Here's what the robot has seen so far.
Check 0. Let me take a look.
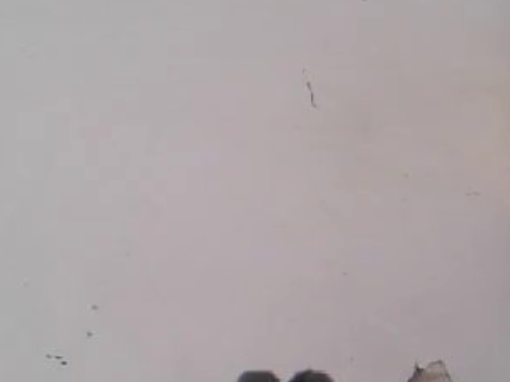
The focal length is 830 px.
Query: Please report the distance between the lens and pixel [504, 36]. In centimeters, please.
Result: around 56.2 cm
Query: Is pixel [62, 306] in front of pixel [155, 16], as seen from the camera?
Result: yes
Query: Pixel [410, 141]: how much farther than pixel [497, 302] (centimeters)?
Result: around 9.7 cm
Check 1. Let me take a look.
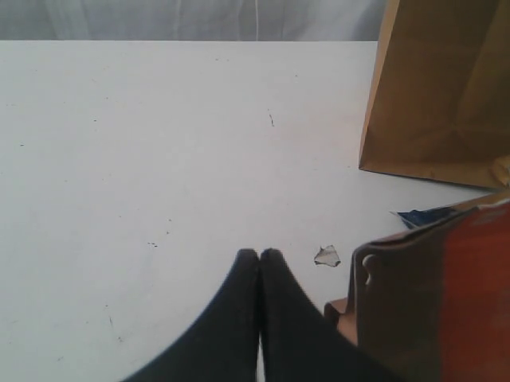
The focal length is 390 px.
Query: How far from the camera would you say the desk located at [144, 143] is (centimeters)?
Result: around 43.5 cm
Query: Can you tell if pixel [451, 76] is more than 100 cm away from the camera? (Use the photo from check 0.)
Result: no
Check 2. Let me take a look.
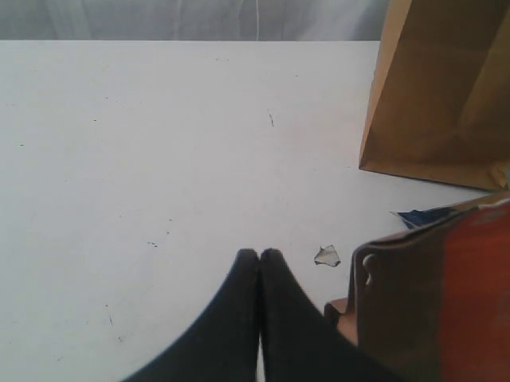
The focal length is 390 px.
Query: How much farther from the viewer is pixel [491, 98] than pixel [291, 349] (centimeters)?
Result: around 26.8 cm
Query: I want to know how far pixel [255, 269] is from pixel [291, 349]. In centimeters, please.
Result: around 3.4 cm
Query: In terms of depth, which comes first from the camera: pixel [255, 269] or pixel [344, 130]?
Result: pixel [255, 269]
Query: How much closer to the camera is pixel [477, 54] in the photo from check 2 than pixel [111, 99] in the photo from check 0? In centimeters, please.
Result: 16.4 cm
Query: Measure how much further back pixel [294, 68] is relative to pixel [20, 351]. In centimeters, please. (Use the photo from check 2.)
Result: around 36.0 cm
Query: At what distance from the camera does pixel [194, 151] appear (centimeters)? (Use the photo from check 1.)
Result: around 43.0 cm
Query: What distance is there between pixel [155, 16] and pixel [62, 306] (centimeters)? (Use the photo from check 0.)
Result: around 27.0 cm
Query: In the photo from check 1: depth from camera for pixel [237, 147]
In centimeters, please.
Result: around 44.0 cm
